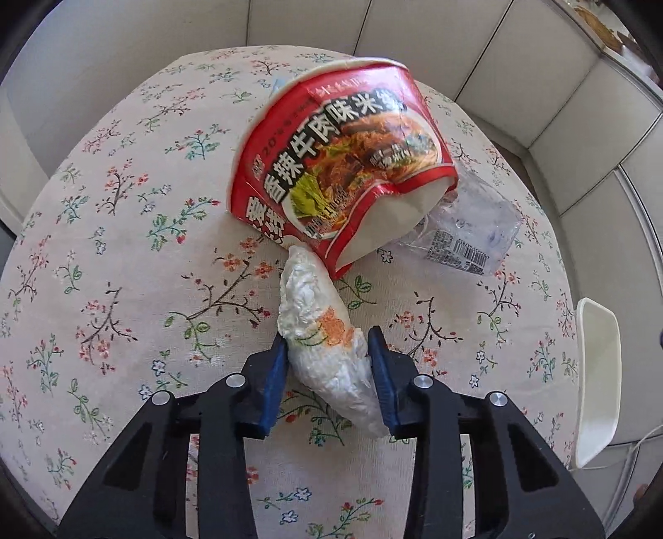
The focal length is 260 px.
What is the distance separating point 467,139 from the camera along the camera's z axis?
10.47 inches

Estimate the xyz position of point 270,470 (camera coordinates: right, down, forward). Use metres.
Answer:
(-0.032, 0.104, 0.101)

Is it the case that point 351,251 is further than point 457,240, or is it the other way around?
point 457,240

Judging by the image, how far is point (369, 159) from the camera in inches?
3.74

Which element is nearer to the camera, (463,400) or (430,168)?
(463,400)

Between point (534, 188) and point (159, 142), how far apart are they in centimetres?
117.6

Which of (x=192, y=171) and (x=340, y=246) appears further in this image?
(x=192, y=171)

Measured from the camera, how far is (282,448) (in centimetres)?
10.7

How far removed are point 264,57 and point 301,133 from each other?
0.274 meters

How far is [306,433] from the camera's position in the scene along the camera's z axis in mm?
113

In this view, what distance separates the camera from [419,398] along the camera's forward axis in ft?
0.236

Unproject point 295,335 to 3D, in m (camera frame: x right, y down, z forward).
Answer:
(-0.015, 0.027, 0.105)

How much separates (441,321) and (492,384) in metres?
0.066

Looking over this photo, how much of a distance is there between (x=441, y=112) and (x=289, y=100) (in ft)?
0.899

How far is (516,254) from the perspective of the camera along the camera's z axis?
7.80 inches

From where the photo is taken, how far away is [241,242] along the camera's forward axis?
149 mm

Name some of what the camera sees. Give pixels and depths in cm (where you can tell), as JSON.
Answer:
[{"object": "floral tablecloth", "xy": [124, 249], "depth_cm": 12.8}, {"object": "crumpled white napkin wad", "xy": [307, 299], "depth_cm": 10.7}, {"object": "red instant-noodle bowl", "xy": [344, 166], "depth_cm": 9.9}, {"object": "clear plastic wrapper", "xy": [468, 224]}]

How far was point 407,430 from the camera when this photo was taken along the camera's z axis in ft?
0.212
